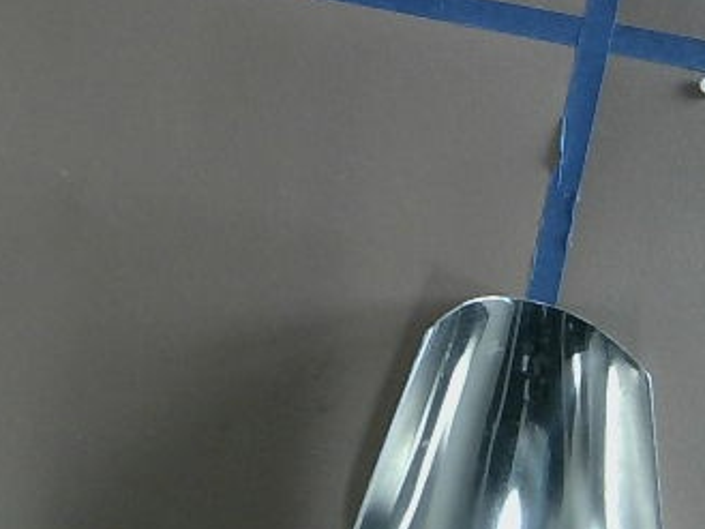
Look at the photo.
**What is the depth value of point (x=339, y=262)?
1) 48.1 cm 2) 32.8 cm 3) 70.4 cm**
2)

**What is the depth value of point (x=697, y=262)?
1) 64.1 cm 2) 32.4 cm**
2)

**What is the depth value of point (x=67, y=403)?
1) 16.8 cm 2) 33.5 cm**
2)

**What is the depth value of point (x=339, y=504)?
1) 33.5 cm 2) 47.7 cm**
1)

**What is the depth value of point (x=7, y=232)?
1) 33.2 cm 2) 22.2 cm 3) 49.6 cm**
1)

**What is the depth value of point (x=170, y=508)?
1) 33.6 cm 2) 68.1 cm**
1)

